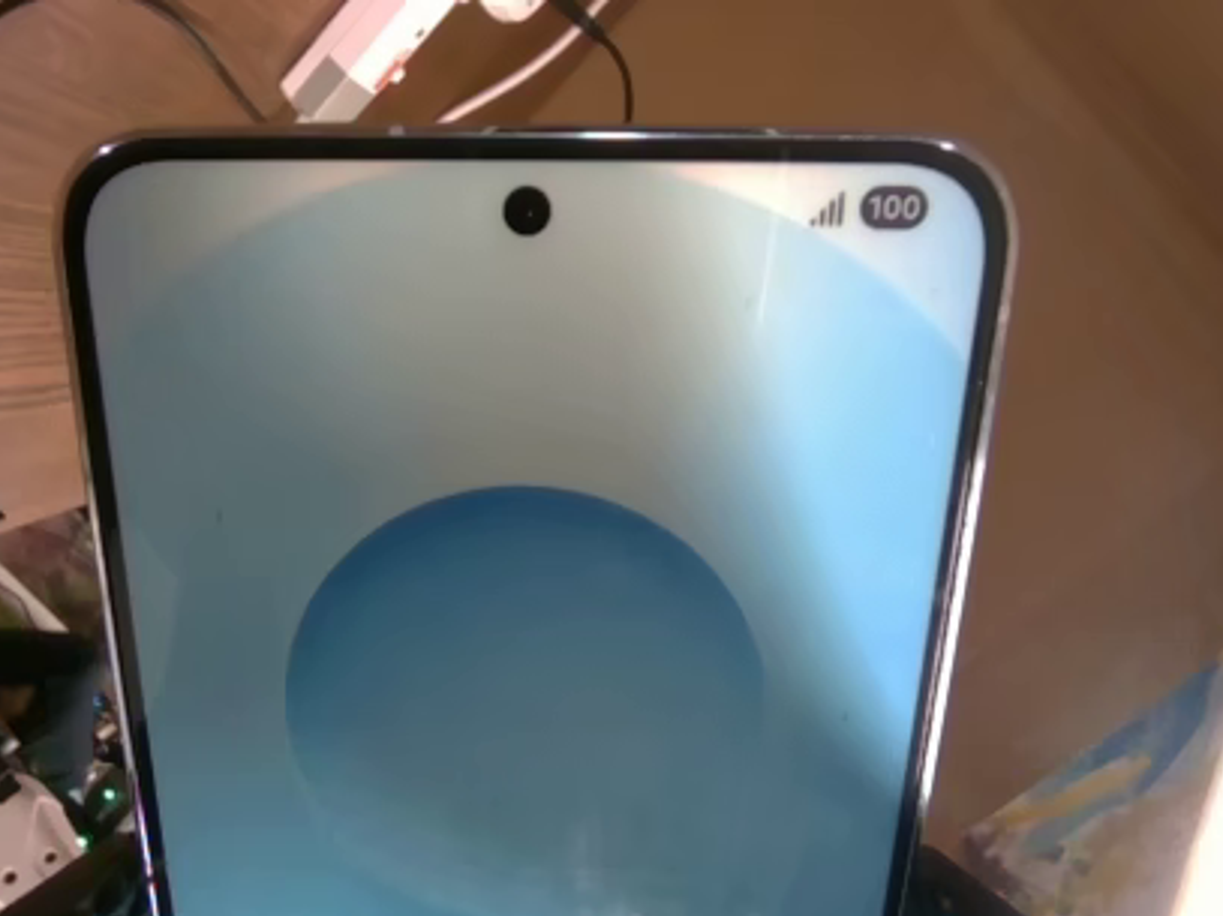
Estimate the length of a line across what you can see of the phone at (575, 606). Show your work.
Real size ~ 7.2 cm
Opposite edges: (109, 606), (957, 606)
Size in pixels = 957 - 109 = 848 px
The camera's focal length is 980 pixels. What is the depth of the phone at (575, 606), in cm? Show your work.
Depth = focal length * real size / size in pixels = 980 * 7.2 / 848 = 8.3 cm
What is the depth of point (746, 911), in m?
0.092
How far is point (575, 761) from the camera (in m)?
0.088
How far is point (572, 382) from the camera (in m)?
0.077
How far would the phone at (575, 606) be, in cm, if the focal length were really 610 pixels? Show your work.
Depth = focal length * real size / size in pixels = 610 * 7.2 / 848 = 5.2 cm
